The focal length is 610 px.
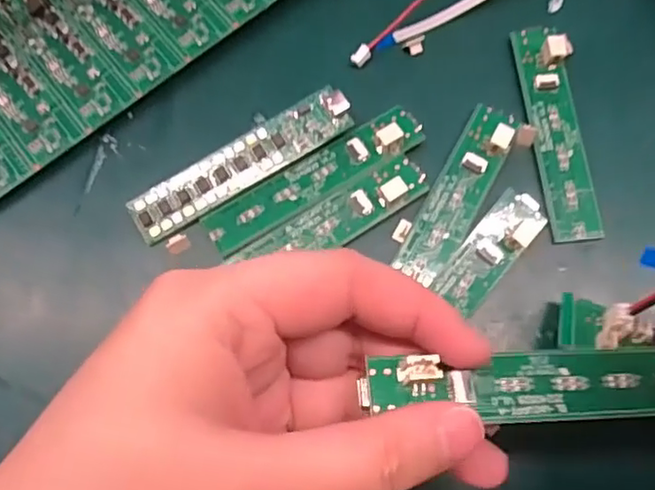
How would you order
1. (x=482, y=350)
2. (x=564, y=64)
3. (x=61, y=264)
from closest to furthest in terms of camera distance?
1. (x=482, y=350)
2. (x=61, y=264)
3. (x=564, y=64)

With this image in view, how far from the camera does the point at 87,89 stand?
8.63 inches

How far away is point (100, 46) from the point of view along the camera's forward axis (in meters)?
0.224

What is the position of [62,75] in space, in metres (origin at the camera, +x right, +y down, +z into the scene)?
(-0.097, -0.062, 0.221)

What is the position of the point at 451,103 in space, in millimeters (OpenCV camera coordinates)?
(46, -53, 226)

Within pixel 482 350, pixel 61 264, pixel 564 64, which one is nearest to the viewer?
pixel 482 350

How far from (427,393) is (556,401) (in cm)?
3.3

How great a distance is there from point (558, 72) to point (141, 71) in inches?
6.04

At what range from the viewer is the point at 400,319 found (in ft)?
0.465

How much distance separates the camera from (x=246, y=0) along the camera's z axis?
22.8 centimetres

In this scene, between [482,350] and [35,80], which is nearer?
[482,350]

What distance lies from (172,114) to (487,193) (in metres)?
0.117

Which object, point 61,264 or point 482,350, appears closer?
point 482,350

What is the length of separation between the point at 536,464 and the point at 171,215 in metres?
0.147

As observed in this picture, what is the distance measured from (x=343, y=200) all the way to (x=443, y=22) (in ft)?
0.275

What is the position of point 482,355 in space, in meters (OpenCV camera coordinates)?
(0.038, 0.027, 0.147)

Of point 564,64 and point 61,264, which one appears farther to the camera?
point 564,64

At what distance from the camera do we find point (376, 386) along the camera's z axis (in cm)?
14.7

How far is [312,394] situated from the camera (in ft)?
0.513

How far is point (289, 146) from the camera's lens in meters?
0.214

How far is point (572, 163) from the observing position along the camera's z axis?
0.216m

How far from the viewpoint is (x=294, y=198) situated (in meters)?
0.212

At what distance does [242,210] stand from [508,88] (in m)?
0.110
